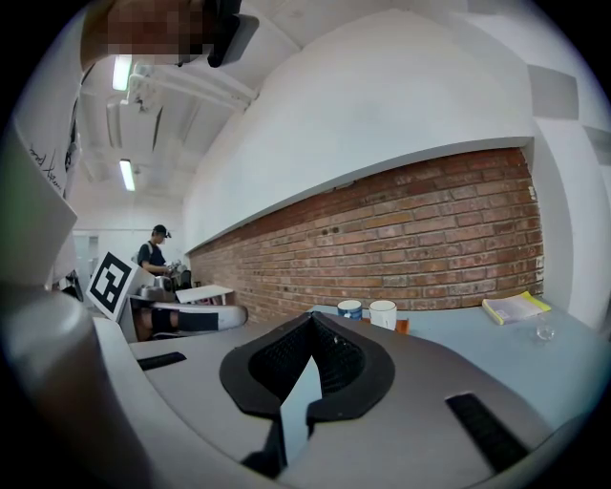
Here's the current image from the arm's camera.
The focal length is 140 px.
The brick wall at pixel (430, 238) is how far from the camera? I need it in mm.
approx. 508 mm
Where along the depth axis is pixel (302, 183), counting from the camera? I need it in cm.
approx. 74.1 cm
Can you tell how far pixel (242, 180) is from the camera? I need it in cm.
approx. 113.3 cm
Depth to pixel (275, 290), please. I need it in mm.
approx. 1097 mm
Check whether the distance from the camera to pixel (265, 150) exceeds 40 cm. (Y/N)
Y
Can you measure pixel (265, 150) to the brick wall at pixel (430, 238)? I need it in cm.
approx. 115.4 cm
